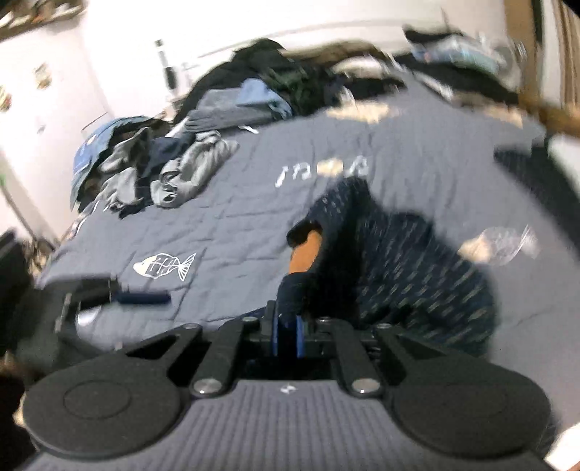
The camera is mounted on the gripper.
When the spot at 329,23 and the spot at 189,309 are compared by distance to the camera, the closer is the spot at 189,309.
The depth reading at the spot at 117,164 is 0.642 m.
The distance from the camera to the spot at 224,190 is 0.565 m.
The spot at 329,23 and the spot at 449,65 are 0.978 m apart.
